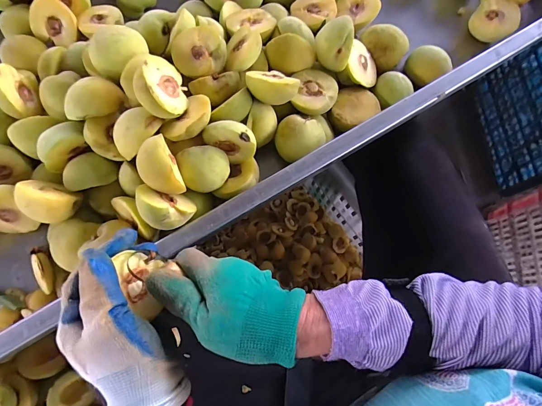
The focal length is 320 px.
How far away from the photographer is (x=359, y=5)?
43.4 cm

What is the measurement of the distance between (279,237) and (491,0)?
49.5cm

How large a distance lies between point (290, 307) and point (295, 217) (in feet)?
1.470

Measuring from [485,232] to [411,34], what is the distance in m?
0.309

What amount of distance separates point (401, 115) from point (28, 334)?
0.431 m

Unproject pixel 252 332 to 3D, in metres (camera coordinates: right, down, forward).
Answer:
(-0.013, 0.089, 0.222)

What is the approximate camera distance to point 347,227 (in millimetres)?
641

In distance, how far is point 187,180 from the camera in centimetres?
32.9

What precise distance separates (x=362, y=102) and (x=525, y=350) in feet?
0.973

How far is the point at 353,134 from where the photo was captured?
35.2cm

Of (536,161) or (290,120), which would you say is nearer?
(290,120)

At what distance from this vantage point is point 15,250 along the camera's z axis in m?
0.361

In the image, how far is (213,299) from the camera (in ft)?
0.744

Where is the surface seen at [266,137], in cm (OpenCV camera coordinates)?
(-0.5, -7.5, 37.0)

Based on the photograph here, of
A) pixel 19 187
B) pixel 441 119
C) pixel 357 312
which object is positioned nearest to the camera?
pixel 357 312

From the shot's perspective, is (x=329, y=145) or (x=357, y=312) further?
(x=329, y=145)

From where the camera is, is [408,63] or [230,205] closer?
[230,205]

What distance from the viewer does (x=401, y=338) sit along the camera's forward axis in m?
0.230

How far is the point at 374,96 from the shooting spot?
16.10 inches

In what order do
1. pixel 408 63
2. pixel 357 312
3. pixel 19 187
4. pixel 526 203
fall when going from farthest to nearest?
pixel 526 203
pixel 408 63
pixel 19 187
pixel 357 312

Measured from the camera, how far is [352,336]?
226mm

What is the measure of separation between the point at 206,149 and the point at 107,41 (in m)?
0.153

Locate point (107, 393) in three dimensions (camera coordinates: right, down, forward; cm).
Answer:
(-10.7, 12.5, 21.2)
